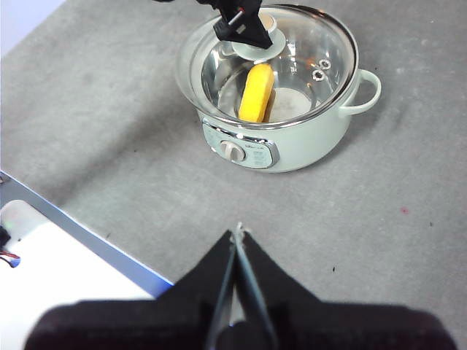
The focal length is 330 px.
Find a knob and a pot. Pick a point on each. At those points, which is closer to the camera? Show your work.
Knob: at (234, 152), depth ≈ 45.7 cm
Pot: at (318, 76), depth ≈ 51.3 cm
Comparison: 45.7 < 51.3
Answer: knob
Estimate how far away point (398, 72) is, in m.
0.580
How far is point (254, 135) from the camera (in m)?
0.426
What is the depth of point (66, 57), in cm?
74.6
